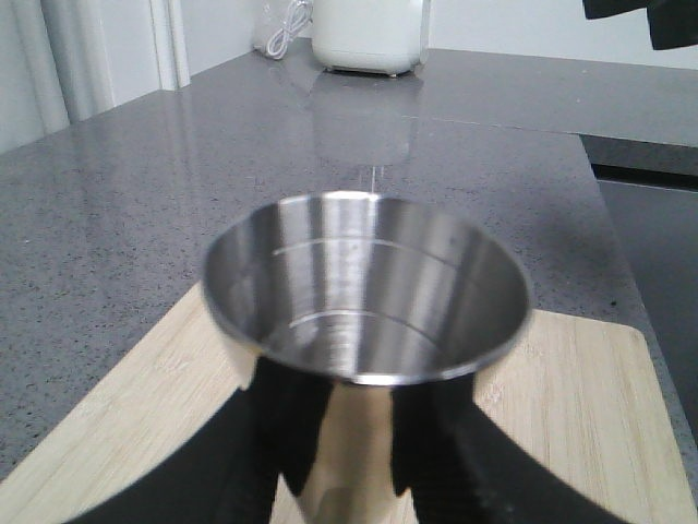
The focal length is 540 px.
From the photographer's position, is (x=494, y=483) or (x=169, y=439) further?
(x=169, y=439)

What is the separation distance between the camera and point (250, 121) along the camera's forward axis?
2.384 feet

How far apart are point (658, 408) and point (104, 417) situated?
0.270 meters

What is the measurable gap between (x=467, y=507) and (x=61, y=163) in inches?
23.80

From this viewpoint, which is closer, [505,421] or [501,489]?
[501,489]

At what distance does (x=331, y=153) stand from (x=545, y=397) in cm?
42.1

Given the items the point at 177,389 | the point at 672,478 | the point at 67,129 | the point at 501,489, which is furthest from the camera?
the point at 67,129

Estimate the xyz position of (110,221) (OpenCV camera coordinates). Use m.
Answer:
(-0.205, -0.016, 0.464)

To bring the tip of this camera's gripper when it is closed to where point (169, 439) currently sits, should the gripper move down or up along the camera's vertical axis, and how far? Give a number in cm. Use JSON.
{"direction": "down", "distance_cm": 5.7}

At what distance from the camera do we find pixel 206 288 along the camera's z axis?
0.231 feet

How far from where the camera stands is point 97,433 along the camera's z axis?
245 mm

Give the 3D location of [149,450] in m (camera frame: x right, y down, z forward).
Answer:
(-0.088, 0.093, 0.239)

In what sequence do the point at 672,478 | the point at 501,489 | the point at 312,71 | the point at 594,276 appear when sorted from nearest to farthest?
the point at 501,489 < the point at 672,478 < the point at 594,276 < the point at 312,71

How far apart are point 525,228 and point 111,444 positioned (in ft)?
1.224

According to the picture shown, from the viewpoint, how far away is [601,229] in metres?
0.490

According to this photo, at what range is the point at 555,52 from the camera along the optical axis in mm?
1223

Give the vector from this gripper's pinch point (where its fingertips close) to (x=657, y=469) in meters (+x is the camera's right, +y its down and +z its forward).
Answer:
(0.137, 0.069, 0.124)

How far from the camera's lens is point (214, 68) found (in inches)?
39.30

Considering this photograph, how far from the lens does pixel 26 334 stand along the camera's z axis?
0.330 metres

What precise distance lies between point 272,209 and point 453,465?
0.048 metres

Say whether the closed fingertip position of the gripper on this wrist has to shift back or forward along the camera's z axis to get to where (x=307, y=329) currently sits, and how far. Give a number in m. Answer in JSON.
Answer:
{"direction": "back", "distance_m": 0.019}

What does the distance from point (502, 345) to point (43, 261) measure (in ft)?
1.368

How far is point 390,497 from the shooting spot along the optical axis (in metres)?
0.082

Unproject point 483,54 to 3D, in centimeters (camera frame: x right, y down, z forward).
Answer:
(30.8, -42.7, 124.4)

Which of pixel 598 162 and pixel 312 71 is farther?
pixel 312 71

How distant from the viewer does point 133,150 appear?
2.017 feet

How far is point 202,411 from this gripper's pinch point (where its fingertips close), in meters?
0.167
